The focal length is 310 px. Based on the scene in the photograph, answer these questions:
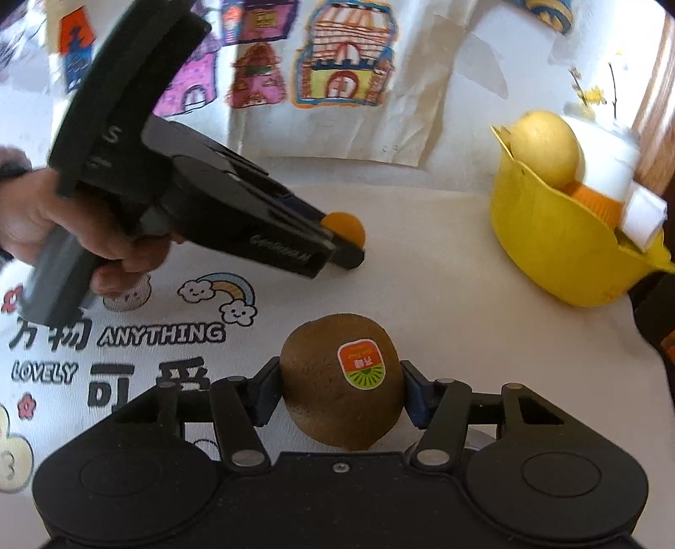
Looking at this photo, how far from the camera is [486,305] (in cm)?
22.1

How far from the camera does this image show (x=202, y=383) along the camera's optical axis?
0.153 metres

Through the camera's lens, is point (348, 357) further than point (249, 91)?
No

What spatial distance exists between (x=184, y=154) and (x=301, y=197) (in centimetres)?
16.6

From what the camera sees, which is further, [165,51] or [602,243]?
[602,243]

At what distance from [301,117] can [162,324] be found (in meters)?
0.196

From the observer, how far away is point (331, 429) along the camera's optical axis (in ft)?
0.361

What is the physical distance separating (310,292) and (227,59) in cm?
19.4

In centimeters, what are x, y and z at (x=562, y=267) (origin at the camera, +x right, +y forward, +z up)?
(17.1, 20.0, 1.8)

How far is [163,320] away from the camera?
17.3 cm

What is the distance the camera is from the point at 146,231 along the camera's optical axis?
0.455 ft

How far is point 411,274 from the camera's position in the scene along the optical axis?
230 millimetres

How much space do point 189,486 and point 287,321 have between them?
147mm

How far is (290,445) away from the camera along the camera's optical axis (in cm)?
14.0

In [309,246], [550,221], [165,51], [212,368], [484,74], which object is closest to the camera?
[165,51]

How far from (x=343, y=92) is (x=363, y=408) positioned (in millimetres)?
240

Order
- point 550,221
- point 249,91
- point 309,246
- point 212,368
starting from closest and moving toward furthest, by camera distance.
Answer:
point 309,246 < point 212,368 < point 550,221 < point 249,91

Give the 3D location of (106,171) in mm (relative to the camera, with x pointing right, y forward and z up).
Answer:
(-83, 83, 42)

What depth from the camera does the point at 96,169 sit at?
3.14 inches

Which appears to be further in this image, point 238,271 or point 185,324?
point 238,271

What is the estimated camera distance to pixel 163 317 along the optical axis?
174mm

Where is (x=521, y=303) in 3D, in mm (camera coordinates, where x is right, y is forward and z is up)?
(148, 228, -10)
